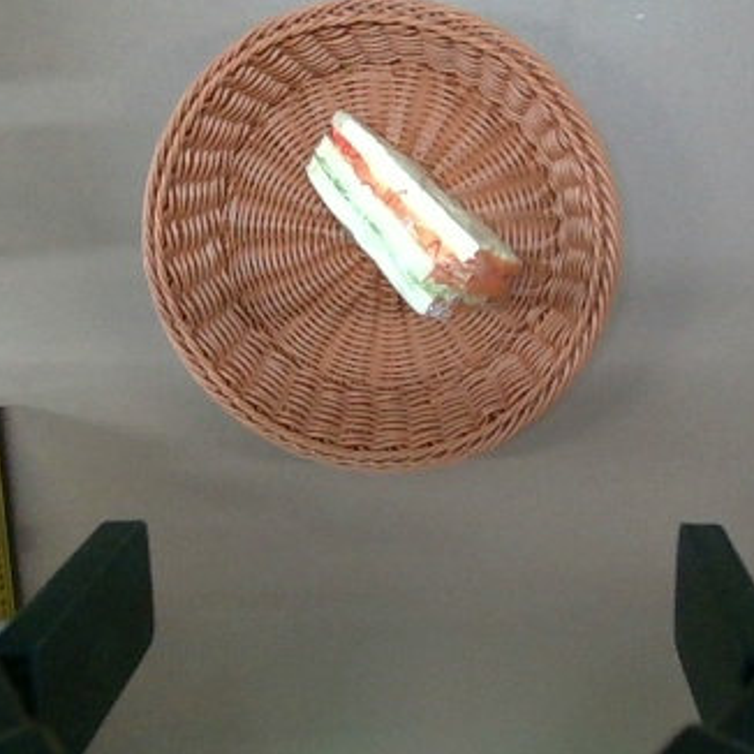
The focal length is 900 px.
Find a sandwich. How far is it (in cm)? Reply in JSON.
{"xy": [408, 216], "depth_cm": 49.6}
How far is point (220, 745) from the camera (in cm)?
66.4
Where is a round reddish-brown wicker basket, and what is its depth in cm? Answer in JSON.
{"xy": [239, 311], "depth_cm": 59.8}
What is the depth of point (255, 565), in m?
0.642
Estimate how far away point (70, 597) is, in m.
0.122
